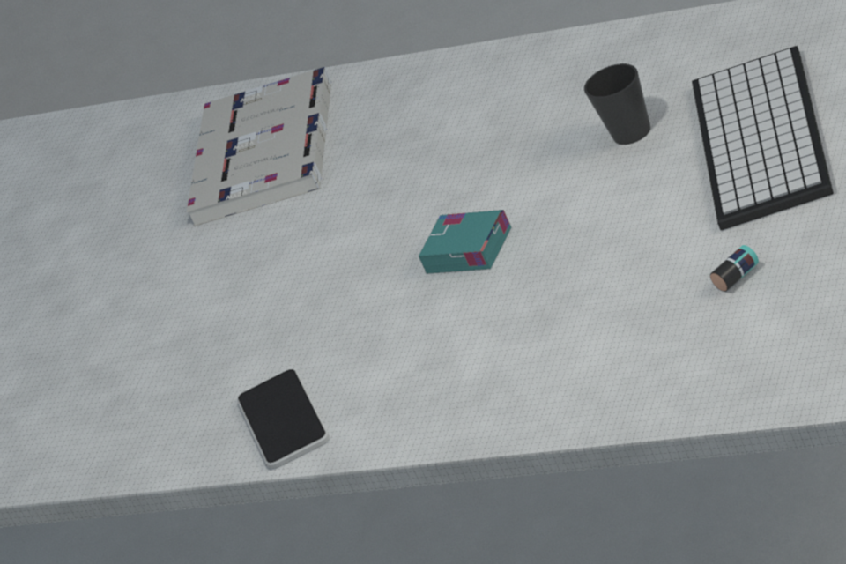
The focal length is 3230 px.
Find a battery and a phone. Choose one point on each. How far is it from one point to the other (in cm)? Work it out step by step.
Battery: pixel (734, 268), depth ≈ 343.5 cm
Phone: pixel (283, 419), depth ≈ 354.6 cm
Gap across the image ≈ 51.3 cm
Depth gap = 354.6 - 343.5 = 11.1 cm
Total distance = √(gap across the image² + depth gap²) = √(51.3² + 11.1²) = 52.5 cm
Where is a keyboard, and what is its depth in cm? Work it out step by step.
Position in the image: (760, 138)
Edge pixels: (704, 151), (817, 124)
Apparent size = √((817 - 704)² + (151 - 124)²) = 116 px
Real size ≈ 13.1 cm
Depth = focal length × real size / apparent size = 3230 × 13.1 / 116 = 364.8 cm
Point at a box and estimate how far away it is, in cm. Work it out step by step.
Position in the image: (464, 241)
Edge pixels: (424, 244), (505, 238)
Apparent size = √((505 - 424)² + (244 - 238)²) = 81 px
Real size ≈ 9.3 cm
Depth = focal length × real size / apparent size = 3230 × 9.3 / 81 = 370.9 cm
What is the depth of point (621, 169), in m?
3.705
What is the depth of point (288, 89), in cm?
408.8
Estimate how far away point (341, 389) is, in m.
3.564
